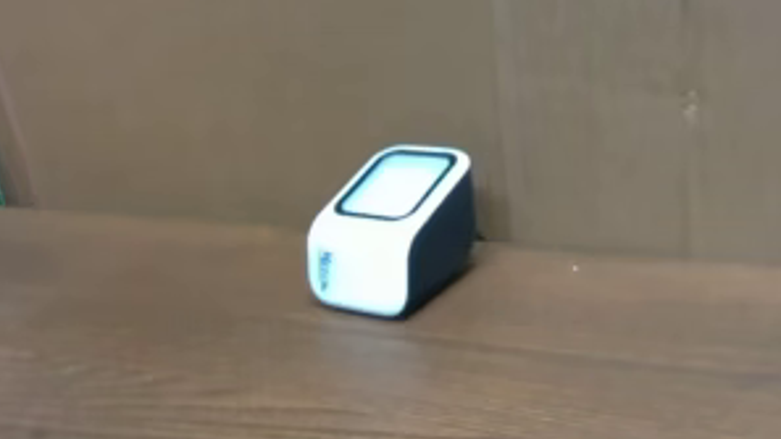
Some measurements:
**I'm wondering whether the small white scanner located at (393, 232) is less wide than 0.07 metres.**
Nope.

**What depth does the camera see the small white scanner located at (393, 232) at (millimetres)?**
584 millimetres.

